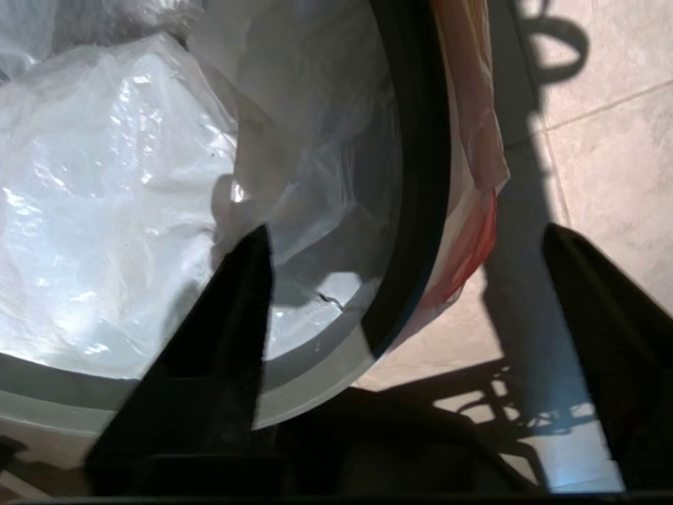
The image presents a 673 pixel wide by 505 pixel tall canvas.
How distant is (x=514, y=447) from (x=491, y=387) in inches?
6.02

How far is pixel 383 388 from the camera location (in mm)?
605

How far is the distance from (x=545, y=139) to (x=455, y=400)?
1.231ft

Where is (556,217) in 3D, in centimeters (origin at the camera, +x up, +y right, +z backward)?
(3.5, 21.7, -43.1)

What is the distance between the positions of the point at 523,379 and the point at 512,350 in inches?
2.39

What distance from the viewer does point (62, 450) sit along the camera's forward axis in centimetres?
77.8

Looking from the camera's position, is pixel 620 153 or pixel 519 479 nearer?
pixel 620 153

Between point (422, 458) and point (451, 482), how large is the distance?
4.8 centimetres

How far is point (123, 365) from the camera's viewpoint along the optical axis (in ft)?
0.623

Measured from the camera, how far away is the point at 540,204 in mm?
424

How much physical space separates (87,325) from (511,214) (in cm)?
37.5

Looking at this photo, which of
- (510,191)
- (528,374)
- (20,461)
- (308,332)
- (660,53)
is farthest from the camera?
(20,461)

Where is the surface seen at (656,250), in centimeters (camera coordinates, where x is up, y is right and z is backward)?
(0.2, 32.7, -43.4)

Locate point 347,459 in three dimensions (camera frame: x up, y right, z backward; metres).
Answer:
(-0.271, 0.014, -0.591)

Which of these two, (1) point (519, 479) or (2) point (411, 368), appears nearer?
(2) point (411, 368)

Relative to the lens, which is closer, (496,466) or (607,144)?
(607,144)

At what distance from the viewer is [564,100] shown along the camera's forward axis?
0.365 m

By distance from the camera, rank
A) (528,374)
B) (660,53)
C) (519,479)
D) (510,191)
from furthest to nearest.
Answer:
(519,479) → (528,374) → (510,191) → (660,53)

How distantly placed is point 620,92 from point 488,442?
0.514 meters

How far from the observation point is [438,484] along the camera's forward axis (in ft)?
1.859

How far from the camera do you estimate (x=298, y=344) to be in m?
0.167

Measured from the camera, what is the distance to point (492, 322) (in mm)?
518

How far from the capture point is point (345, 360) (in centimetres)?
15.7
